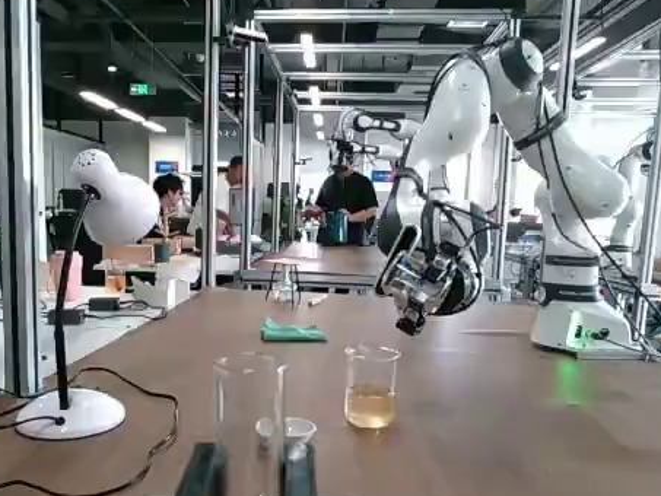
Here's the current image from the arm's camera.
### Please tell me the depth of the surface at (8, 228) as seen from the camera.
About 77.0 cm from the camera.

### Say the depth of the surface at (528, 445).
Approximately 72.9 cm.

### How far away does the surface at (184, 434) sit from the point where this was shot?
I'd say 70.1 cm.

